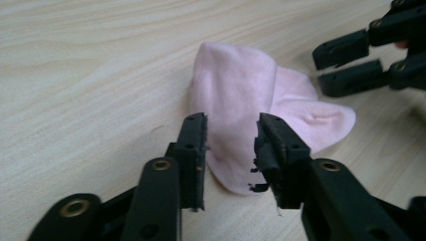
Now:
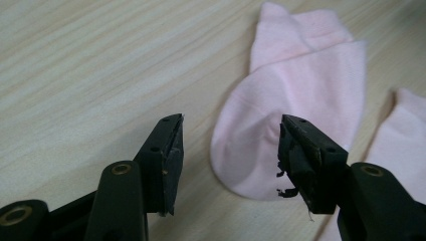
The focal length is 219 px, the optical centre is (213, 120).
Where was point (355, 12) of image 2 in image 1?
[297, 12]
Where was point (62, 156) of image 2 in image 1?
[64, 49]
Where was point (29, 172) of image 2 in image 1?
[35, 53]
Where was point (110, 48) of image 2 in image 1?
out of view
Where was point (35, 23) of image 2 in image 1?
out of view
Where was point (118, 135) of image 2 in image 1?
[110, 45]
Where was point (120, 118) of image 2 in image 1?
[114, 36]
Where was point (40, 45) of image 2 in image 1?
out of view
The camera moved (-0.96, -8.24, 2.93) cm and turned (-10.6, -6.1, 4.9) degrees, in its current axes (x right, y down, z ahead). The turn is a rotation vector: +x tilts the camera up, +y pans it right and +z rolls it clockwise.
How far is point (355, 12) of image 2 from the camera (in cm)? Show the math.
Match in image 1: (297, 12)
Lens distortion: small
Without the rotation = (297, 12) rotated by (10.6, 6.1, -4.9) degrees = (325, -61)
Disparity in y = -61 - 12 = -73 px
Pixels from centre = -61 - 120 = -181 px
Depth = (focal length · move down - pixels from centre · move ahead) / disparity = (219 · (-8.24) - (-181) · 2.93) / (-73) = (-1804.56 - (-530.33)) / (-73) = -1274.23 / (-73) = 17.5 cm
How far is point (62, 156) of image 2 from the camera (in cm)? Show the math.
Match in image 1: (64, 49)
Lens distortion: small
Without the rotation = (64, 49) rotated by (10.6, 6.1, -4.9) degrees = (80, 20)
Disparity in y = 20 - 156 = -136 px
Pixels from centre = 20 - 120 = -100 px
Depth = (focal length · move down - pixels from centre · move ahead) / disparity = (219 · (-8.24) - (-100) · 2.93) / (-136) = (-1804.56 - (-293)) / (-136) = -1511.56 / (-136) = 11.1 cm
